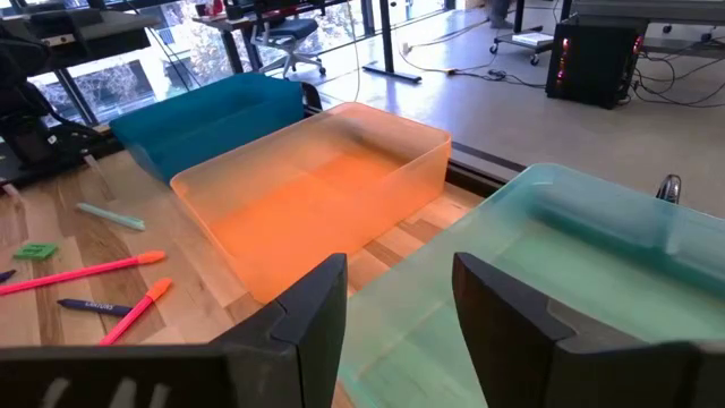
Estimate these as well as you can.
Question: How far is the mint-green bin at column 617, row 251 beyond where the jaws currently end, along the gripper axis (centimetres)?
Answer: Approx. 18.3 centimetres

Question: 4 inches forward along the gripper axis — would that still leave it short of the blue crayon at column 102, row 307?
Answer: Yes

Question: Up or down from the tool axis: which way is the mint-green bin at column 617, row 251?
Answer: Down

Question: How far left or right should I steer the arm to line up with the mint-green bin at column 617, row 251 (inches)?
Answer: Right by 7.9 inches

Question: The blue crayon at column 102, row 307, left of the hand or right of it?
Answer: Left

